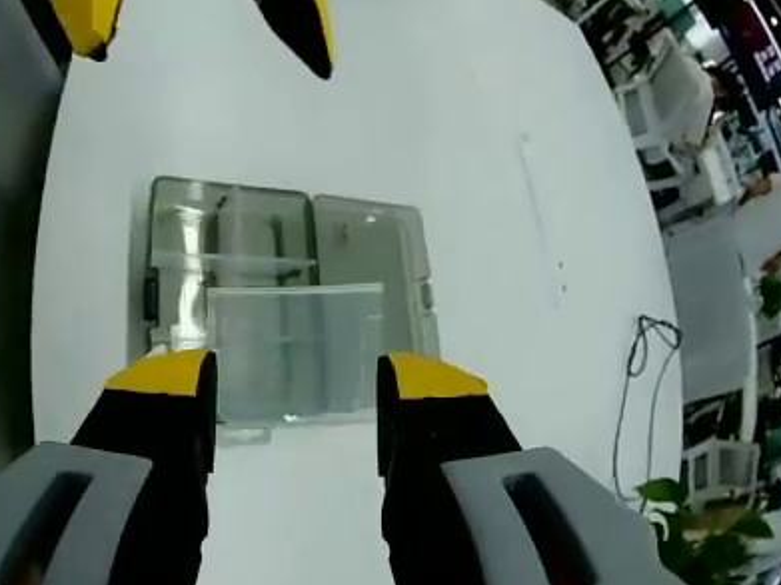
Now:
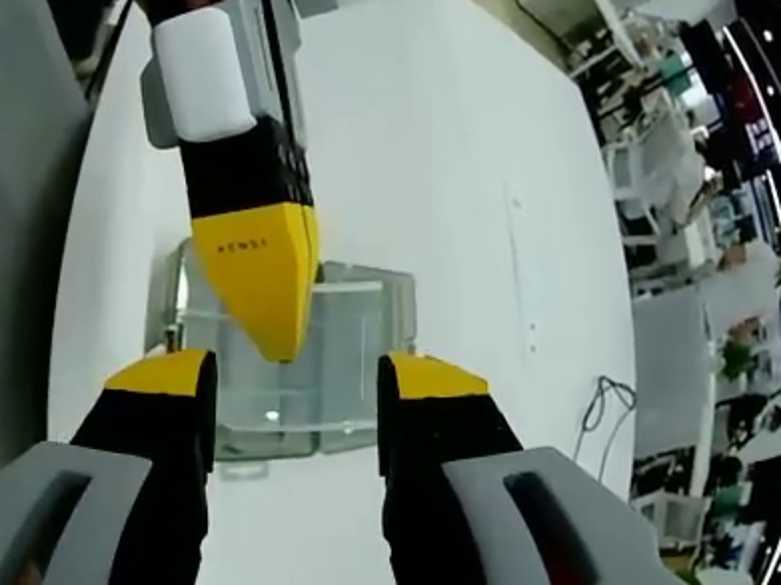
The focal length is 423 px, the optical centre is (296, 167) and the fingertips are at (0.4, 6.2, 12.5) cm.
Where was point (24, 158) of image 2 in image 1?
out of view
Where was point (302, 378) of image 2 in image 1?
[305, 330]
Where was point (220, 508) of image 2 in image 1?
[220, 497]
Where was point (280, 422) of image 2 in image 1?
[283, 380]
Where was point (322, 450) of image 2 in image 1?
[329, 415]
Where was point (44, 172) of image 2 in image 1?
[16, 140]
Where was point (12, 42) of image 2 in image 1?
out of view
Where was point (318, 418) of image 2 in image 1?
[324, 375]
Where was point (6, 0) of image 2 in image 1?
out of view
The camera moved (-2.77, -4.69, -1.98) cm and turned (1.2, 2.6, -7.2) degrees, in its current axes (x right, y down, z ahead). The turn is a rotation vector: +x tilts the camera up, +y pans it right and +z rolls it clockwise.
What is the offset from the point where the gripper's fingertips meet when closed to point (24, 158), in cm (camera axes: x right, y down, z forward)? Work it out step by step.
Same point in image 1: out of view, so can't triangulate
Estimated depth: about 25.4 cm
Right of the camera: about -19.1 cm
Down from the camera: about -0.6 cm
Offset = (right, down, depth) - fingertips = (-19.1, -0.6, 25.4) - (0.4, 6.2, 12.5) = (-19.5, -6.8, 12.9) cm
Between the fingers? no
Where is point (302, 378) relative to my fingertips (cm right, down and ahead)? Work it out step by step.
Same point in image 1: (305, 330)
Lens distortion: too large to triangulate
Estimated depth: about 30.9 cm
Right of the camera: about 0.5 cm
Down from the camera: about 16.9 cm
Offset = (right, down, depth) - fingertips = (0.5, 16.9, 30.9) - (0.4, 6.2, 12.5) = (0.1, 10.7, 18.4) cm
Between the fingers? no
